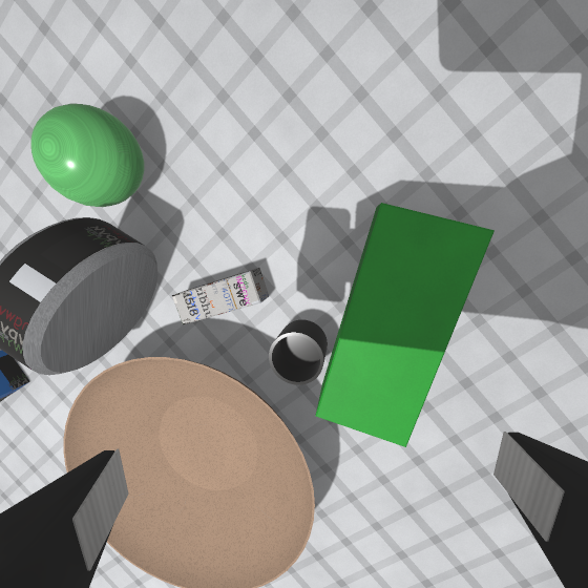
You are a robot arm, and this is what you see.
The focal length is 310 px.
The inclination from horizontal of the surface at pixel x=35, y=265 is 36 degrees.
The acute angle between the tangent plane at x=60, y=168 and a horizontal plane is 23 degrees.
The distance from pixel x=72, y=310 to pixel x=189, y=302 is 59 millimeters.
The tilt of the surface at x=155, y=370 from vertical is 49 degrees.
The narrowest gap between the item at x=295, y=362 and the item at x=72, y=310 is 87 millimeters.
